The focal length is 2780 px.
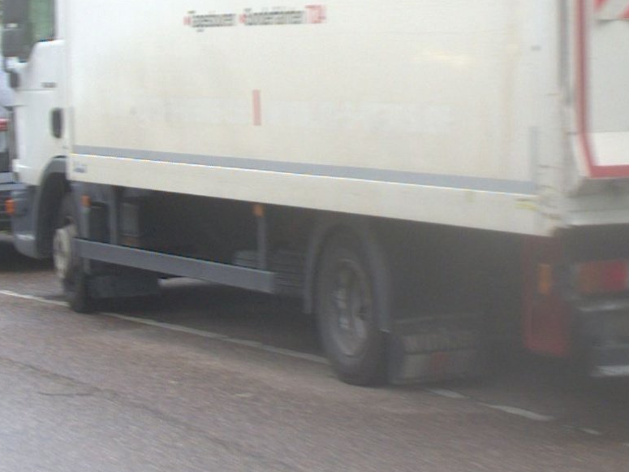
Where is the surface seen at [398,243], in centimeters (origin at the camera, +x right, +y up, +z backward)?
(39, -3, -1289)

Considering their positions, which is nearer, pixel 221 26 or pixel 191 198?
pixel 221 26

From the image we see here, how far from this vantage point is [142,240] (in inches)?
633

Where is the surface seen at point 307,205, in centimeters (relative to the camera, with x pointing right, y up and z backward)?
(-4, 15, -1344)

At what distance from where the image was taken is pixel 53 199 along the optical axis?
1808 centimetres

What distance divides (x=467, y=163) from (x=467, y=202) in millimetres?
160

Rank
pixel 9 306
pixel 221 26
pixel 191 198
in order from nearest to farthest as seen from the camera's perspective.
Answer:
1. pixel 221 26
2. pixel 191 198
3. pixel 9 306

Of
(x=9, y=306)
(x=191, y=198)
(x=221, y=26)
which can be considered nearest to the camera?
(x=221, y=26)

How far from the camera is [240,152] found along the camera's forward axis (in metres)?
14.2

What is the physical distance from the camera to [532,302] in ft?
42.5

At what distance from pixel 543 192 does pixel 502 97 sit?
0.49 m

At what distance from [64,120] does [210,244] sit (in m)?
1.77

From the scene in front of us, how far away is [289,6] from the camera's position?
531 inches

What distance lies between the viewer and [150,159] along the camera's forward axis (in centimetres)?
1549

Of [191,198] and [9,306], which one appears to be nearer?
[191,198]

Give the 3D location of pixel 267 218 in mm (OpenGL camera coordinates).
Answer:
(-274, 100, -16219)

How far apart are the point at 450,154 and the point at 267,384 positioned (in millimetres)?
2123

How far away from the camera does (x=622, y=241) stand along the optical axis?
11.1 m

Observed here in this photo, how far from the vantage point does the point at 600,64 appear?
10.9m

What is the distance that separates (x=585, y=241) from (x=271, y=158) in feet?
10.4

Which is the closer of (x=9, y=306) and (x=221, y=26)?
(x=221, y=26)

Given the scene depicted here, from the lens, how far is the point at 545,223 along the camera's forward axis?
440 inches

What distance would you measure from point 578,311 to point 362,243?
1517mm
